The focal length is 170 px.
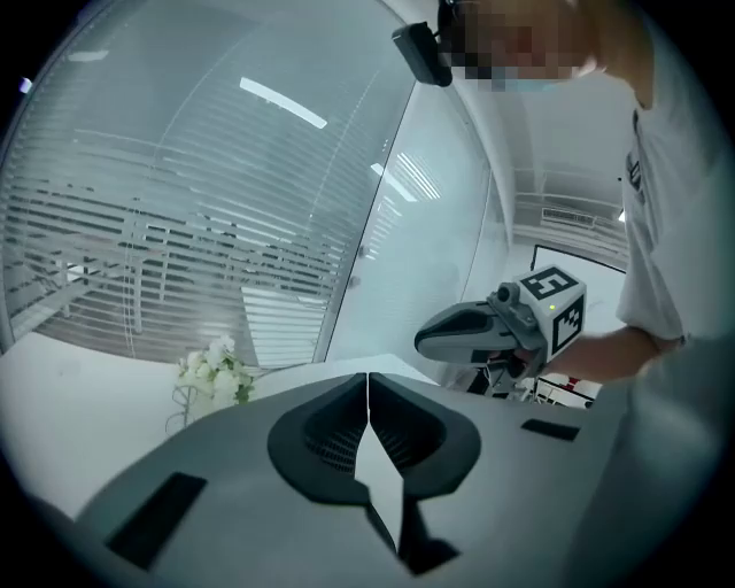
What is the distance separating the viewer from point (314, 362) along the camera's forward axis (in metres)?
0.506

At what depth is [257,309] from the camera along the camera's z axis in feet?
1.214

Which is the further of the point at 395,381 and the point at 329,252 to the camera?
the point at 329,252

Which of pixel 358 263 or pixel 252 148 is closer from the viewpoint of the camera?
pixel 252 148

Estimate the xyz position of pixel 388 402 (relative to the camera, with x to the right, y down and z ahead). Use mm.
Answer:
(11, 60, 84)

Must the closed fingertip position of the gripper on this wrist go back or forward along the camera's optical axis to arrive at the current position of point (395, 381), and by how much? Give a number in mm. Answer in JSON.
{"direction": "back", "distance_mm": 20}

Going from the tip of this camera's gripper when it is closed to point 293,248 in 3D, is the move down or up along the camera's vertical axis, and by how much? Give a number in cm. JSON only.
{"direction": "up", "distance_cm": 15.8}

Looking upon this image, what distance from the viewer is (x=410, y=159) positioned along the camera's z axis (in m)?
0.554

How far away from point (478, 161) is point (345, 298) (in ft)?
4.740

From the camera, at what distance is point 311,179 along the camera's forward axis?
1.214 ft

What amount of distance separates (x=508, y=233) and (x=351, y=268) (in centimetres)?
305.6

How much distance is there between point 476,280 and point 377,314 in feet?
4.258

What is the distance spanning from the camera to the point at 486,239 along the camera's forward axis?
1.443 m

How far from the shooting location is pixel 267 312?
1.270 feet

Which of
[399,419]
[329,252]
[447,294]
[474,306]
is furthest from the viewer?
[447,294]

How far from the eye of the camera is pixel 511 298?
0.529ft

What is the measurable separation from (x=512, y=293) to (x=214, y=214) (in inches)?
19.88

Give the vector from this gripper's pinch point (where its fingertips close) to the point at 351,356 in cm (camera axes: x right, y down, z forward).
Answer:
(-7.1, 18.7, 51.1)

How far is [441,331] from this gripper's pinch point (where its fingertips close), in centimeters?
10.3

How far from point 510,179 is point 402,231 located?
2.693m

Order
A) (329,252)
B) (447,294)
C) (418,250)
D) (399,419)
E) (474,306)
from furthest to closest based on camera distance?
(447,294)
(418,250)
(329,252)
(474,306)
(399,419)

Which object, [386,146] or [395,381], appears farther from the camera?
[386,146]

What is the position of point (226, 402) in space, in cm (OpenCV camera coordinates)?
(-22.8, 17.8, 20.4)

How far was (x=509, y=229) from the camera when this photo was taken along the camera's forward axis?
7.597 ft

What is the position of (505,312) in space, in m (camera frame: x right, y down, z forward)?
(0.150, 0.023, 0.161)

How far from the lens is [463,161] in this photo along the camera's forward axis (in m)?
0.844

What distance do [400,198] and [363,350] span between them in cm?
58.9
